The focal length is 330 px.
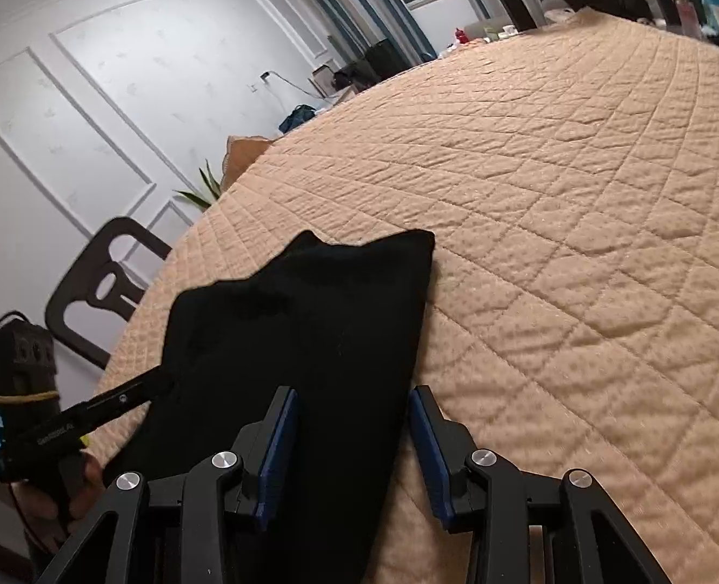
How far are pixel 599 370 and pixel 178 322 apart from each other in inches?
10.35

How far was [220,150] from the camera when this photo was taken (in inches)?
75.22

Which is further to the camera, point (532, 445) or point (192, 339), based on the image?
point (192, 339)

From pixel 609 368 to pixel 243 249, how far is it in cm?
34.9

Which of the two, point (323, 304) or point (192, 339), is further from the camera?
point (192, 339)

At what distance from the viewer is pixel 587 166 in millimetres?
153

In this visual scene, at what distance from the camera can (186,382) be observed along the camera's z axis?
18.0 centimetres

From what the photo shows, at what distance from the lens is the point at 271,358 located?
0.155 m

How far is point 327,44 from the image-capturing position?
133.54 inches

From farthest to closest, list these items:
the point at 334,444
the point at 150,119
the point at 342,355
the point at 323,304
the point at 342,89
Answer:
the point at 342,89, the point at 150,119, the point at 323,304, the point at 342,355, the point at 334,444

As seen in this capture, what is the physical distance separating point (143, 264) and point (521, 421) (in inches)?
69.08

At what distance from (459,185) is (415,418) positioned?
15.9 cm

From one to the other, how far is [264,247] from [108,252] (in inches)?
27.20

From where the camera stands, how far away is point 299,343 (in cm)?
15.2

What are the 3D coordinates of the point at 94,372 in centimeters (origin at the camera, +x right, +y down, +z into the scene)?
(-114.8, 33.1, 107.8)

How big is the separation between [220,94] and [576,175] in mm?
2513

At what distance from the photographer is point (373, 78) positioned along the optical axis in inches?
129.80

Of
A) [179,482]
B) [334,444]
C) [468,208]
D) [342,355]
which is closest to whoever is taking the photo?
[179,482]

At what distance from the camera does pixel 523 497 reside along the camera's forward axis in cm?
6.1

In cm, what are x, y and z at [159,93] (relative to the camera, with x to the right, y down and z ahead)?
(-122.3, -126.1, 152.1)

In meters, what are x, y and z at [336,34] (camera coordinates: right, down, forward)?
(-0.264, -3.337, 3.347)

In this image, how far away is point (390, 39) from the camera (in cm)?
324.4

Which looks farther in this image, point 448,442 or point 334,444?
point 334,444
